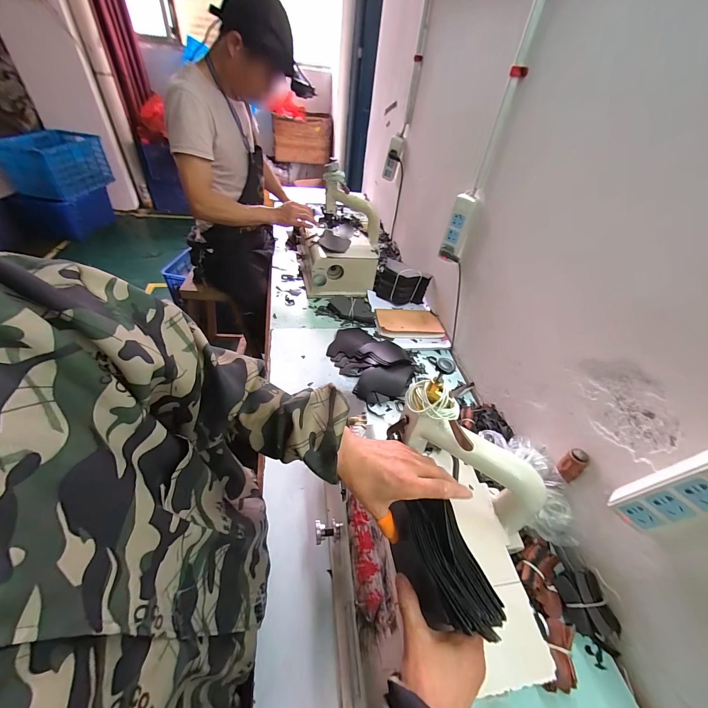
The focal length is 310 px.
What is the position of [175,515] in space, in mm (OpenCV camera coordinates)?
(-157, 142, 270)

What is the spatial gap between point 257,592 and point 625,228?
1024 millimetres

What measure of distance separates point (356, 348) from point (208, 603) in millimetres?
630

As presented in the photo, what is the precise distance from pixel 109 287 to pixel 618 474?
2.284ft

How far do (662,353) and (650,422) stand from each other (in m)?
0.557

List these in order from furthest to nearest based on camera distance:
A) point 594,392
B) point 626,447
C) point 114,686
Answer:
point 594,392 → point 626,447 → point 114,686

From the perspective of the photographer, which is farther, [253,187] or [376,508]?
[253,187]

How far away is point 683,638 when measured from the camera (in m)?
0.388

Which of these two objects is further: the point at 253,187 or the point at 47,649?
the point at 253,187

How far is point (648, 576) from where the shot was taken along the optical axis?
0.434m

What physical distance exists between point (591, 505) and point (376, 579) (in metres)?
0.384

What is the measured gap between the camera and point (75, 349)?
21.9 centimetres

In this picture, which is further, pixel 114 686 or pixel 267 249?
pixel 267 249

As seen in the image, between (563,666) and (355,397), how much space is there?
554mm

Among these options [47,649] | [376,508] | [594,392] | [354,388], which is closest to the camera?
[47,649]

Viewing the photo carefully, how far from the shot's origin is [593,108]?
590 mm

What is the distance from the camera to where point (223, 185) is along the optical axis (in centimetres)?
95.0

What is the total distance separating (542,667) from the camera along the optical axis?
34.8cm

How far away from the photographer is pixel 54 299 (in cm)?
21.7

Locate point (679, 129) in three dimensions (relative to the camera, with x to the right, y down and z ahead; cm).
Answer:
(59.3, -40.9, 56.0)

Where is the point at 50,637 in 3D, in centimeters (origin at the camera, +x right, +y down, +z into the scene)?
(-15.4, 14.4, 15.6)

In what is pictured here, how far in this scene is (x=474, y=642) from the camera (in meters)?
0.290

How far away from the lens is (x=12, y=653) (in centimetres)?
14.6
